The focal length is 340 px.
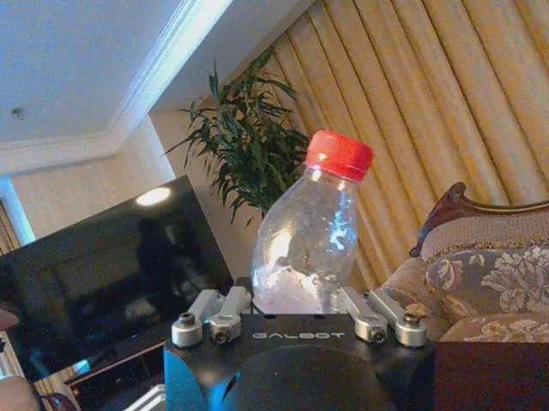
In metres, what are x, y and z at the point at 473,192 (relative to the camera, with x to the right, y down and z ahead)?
(1.219, -0.096, 2.004)

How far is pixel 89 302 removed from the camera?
2304 millimetres

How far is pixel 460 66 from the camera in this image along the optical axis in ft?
6.135

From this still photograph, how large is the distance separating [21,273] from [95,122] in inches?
56.89

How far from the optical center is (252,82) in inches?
84.45

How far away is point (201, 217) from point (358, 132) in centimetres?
129.6

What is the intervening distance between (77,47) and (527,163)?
2654 mm

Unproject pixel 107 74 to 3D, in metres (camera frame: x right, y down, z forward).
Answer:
(-1.175, -0.968, 2.398)

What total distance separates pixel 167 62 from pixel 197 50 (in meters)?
0.309

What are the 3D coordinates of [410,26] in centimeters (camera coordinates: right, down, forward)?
(82.9, -108.5, 197.9)

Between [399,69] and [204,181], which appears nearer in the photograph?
[399,69]

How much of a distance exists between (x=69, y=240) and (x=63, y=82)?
107.7cm

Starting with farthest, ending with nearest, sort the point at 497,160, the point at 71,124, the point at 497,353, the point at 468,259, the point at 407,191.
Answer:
the point at 71,124 > the point at 407,191 > the point at 497,160 > the point at 468,259 > the point at 497,353

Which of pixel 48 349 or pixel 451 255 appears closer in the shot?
pixel 451 255

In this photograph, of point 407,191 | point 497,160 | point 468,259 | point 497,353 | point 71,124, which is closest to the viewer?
point 497,353

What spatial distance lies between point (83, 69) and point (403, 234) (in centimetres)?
247.6

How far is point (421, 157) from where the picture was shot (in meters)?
2.157

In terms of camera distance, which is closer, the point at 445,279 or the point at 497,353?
the point at 497,353

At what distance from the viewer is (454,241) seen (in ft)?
4.999

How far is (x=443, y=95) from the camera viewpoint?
1.963m

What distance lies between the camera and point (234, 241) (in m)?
2.922

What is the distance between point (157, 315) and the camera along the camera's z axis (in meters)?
2.367

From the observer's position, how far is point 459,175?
203.5cm
